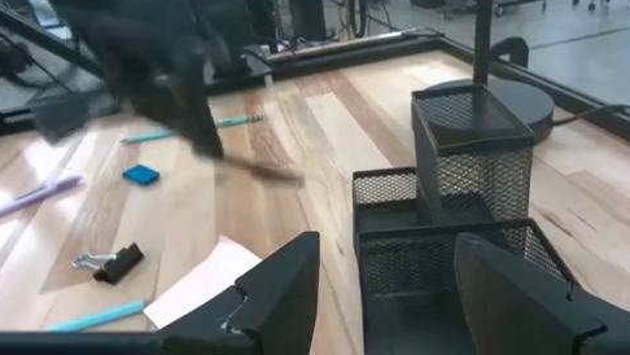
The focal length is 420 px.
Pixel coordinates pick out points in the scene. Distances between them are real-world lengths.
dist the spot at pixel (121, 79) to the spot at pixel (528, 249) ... 0.305 m.
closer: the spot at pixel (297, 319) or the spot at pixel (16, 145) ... The spot at pixel (297, 319).
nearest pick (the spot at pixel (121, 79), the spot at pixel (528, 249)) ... The spot at pixel (528, 249).
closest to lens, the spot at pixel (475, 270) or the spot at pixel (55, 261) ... The spot at pixel (475, 270).
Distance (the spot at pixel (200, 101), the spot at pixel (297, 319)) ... 0.298 m.
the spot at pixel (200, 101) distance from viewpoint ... 0.350 m.
